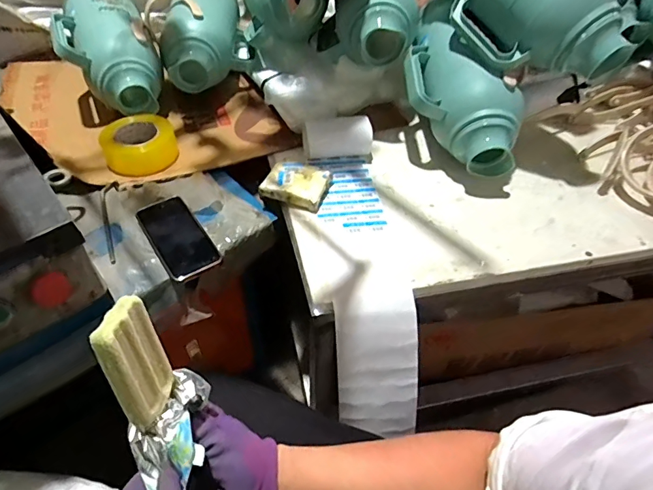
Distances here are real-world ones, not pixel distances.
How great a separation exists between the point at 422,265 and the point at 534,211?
0.772 feet

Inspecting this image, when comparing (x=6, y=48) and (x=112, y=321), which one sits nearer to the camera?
(x=112, y=321)

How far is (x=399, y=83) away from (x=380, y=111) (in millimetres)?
85

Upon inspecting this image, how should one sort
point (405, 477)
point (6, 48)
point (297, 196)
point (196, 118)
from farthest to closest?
point (6, 48) > point (196, 118) > point (297, 196) > point (405, 477)

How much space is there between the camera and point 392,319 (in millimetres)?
592

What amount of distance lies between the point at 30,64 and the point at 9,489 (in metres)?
0.93

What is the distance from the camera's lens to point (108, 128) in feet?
2.50

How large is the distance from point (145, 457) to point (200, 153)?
59.2 cm

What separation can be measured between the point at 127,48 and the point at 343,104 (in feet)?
1.40

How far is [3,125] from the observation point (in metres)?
0.59

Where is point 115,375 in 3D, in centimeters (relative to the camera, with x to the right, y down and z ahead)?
(-14.4, 8.9, 29.1)

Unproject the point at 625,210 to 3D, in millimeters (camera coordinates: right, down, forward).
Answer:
(494, -58, 746)

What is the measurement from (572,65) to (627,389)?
714mm

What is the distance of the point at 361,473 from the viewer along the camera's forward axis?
1.306ft

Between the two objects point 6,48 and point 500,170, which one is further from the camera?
point 6,48

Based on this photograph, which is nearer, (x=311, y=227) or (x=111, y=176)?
(x=311, y=227)

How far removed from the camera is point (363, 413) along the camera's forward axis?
2.010ft

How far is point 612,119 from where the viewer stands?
3.039ft

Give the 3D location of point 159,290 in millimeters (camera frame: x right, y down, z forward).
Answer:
(-244, 66, 626)

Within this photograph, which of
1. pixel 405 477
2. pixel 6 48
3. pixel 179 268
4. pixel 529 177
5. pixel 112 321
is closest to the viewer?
pixel 112 321

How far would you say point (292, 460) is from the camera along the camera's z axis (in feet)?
1.29

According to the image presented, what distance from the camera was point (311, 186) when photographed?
0.71m

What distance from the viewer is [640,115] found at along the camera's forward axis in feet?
2.98
